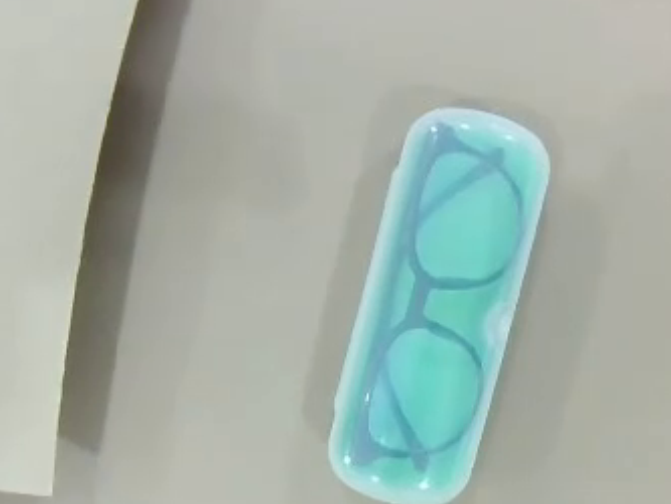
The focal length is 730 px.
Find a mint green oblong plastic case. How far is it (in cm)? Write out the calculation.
Position in the image: (418, 384)
Endpoints: (387, 500), (487, 113)
Size in pixels = sqrt((487 - 387)**2 + (500 - 113)**2) = 400 px
True size ~ 17.1 cm
Distance = focal length * true size / size in pixels = 730 * 17.1 / 400 = 31.2 cm
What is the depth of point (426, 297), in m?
0.298
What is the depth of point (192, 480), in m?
0.319
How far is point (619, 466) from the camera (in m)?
0.322
